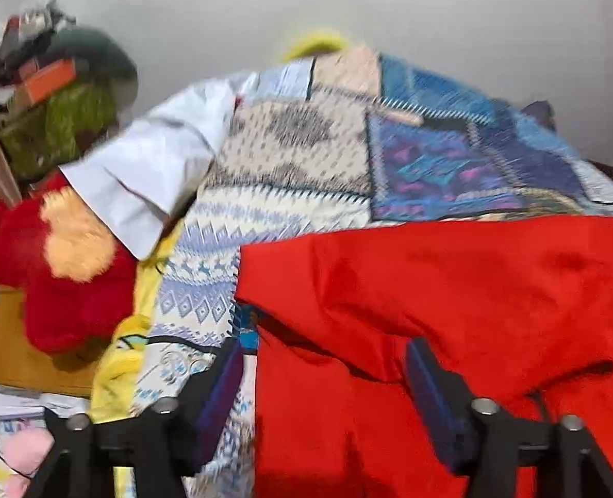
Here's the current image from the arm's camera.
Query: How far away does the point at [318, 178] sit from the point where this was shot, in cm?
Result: 42.5
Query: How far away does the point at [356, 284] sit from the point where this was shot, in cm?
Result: 29.7
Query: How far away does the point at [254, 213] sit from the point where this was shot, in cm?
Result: 38.5
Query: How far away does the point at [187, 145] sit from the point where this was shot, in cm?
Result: 47.6
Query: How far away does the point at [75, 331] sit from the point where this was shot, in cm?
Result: 28.7
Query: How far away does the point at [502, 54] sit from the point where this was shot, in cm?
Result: 109.1
